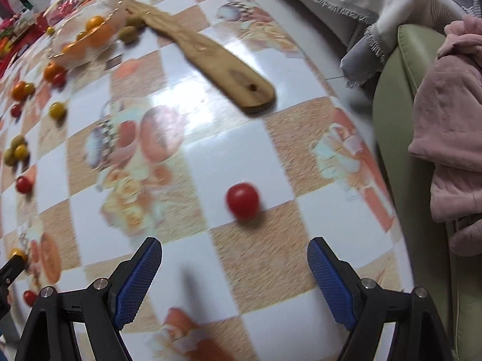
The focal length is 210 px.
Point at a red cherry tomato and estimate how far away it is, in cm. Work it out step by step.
Position in the image: (243, 200)
Endpoints: (237, 183), (249, 219)
Apparent size = sqrt((249 - 237)^2 + (219 - 183)^2) = 38 px
Real size: about 2.4 cm
Distance = focal length * real size / apparent size = 210 * 2.4 / 38 = 13.3 cm
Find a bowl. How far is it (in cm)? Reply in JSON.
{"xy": [83, 50], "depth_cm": 16.4}
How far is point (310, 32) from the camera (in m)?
0.795
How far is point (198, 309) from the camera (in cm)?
13.2
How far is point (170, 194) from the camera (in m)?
0.152
